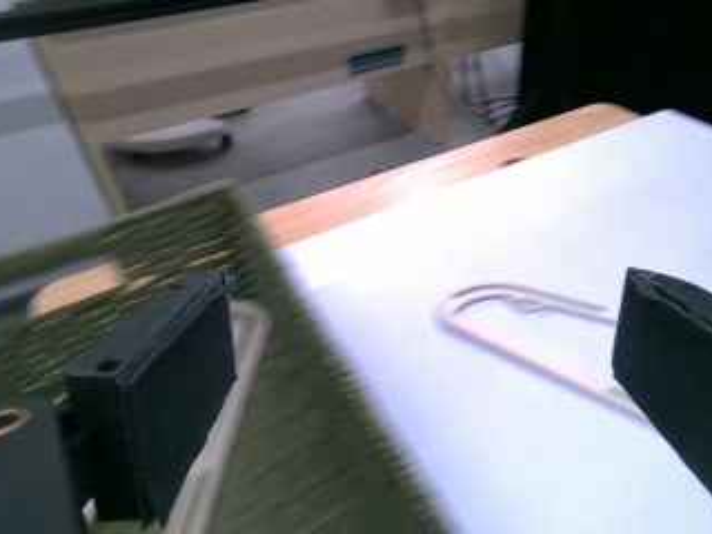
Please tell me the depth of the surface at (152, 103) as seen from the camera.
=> Roughly 133.6 cm.
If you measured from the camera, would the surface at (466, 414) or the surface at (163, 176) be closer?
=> The surface at (466, 414).
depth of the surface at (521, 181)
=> Roughly 53.4 cm.
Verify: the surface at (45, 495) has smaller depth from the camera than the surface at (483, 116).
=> Yes.
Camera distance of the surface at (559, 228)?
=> Roughly 46.9 cm.
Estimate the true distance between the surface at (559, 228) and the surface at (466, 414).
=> Roughly 23.9 cm.
